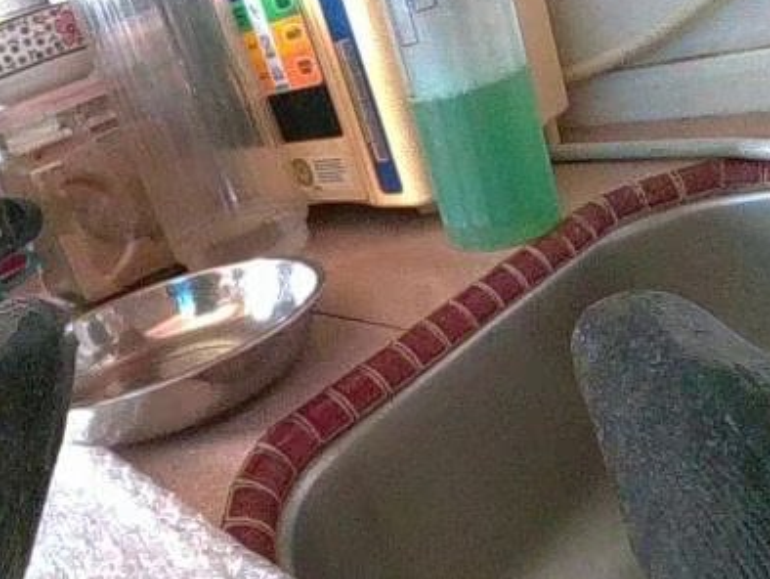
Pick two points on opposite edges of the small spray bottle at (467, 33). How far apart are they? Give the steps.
Real span: about 5.7 cm
Edges: (397, 50), (519, 22)
Apparent span = sqrt((519 - 397)^2 + (50 - 22)^2) = 125 px
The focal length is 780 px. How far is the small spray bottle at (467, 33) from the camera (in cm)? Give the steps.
Distance from the camera = focal length * real span / apparent span = 780 * 5.7 / 125 = 35.6 cm
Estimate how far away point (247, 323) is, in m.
0.407
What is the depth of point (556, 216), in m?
0.393
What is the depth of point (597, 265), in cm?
38.9
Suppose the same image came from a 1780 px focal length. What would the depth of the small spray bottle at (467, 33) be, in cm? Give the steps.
Distance from the camera = focal length * real span / apparent span = 1780 * 5.7 / 125 = 81.2 cm
